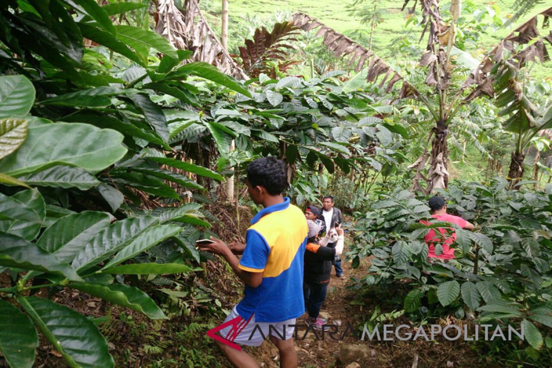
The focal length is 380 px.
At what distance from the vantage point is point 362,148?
8.53 feet

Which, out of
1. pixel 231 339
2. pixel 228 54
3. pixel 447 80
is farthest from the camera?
pixel 447 80

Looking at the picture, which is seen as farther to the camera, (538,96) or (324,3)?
(324,3)

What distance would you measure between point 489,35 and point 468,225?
97.3 feet

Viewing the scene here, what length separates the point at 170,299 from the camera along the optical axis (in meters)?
2.81

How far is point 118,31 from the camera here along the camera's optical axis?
102 centimetres

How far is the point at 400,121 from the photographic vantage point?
9.59 meters

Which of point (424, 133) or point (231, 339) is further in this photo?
point (424, 133)

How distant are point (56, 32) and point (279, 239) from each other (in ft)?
4.48

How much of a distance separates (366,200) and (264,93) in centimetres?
642

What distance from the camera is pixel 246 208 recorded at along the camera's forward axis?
468cm

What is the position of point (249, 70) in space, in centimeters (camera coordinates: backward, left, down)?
(-520, 37, -155)

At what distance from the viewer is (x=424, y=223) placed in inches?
106

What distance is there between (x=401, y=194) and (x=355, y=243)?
1.50 metres

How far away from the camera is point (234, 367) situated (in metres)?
2.24

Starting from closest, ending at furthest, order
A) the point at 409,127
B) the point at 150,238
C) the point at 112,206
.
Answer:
the point at 150,238
the point at 112,206
the point at 409,127

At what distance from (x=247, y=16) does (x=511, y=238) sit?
14987mm

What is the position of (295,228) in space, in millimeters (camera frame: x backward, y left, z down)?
(-2105, -108, 248)

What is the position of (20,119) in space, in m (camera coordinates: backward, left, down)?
(-0.52, 0.35, -0.09)

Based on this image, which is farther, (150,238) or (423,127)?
(423,127)

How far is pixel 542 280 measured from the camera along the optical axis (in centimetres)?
227

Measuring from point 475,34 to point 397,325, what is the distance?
8551 millimetres

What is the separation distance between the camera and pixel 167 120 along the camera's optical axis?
158 cm
